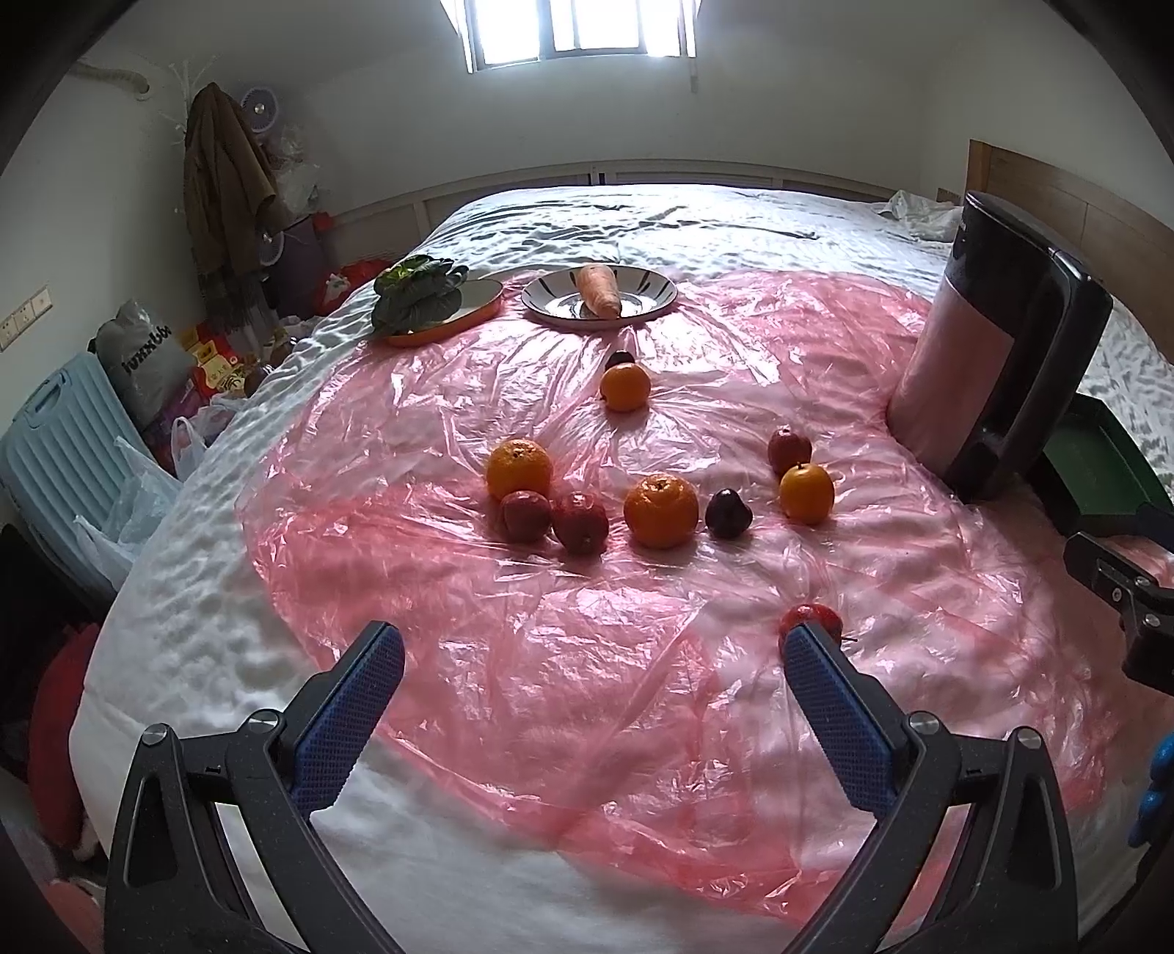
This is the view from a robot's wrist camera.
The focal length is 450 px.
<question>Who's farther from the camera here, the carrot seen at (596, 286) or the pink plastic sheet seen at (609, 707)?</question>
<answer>the carrot</answer>
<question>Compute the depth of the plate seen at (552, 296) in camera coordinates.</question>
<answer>About 0.569m from the camera.</answer>
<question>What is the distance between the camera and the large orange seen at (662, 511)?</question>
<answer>Roughly 0.255m.</answer>
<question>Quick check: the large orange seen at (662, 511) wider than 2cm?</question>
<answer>yep</answer>
